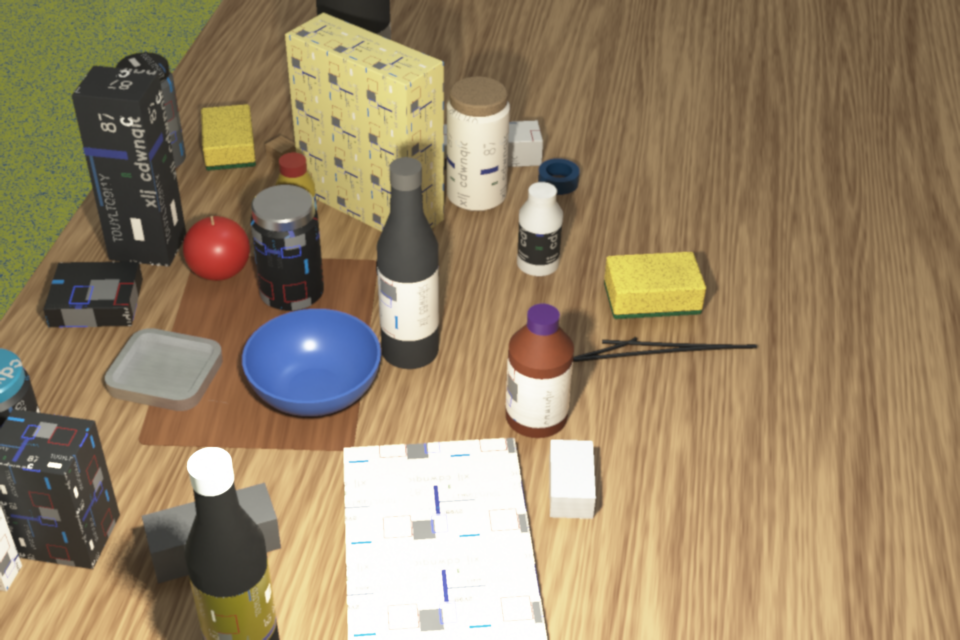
The camera's distance to the box @ (130,164) comes out to 1.32 metres.
The Euclidean distance from the bottle @ (539,375) to the tray @ (164,369) measures 0.39 metres.
The extra depth of the tray @ (164,369) over the spot at pixel (46,535) is 0.21 metres.
Between the spot at pixel (491,525) and the spot at pixel (130,159), the one that lies farther from the camera is the spot at pixel (130,159).
